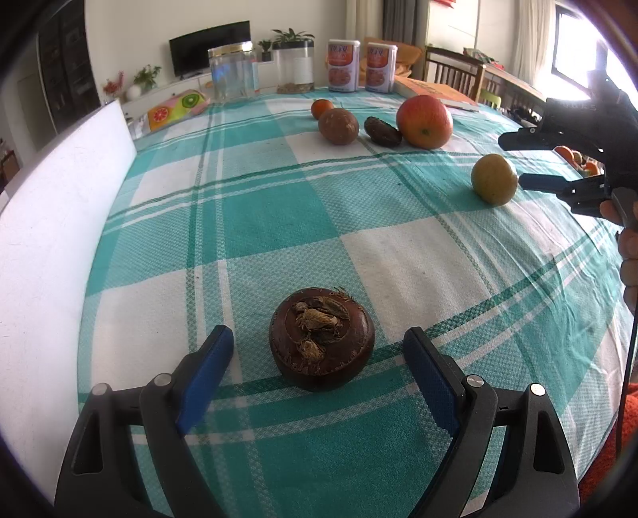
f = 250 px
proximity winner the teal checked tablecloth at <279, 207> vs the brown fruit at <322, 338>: The brown fruit.
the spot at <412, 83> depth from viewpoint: 430mm.
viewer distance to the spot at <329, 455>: 82mm.
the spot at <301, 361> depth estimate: 89mm.
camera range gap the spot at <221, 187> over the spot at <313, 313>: 101mm.
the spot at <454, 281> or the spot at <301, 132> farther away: The spot at <301, 132>.
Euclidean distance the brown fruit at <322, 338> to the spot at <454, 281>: 95mm.
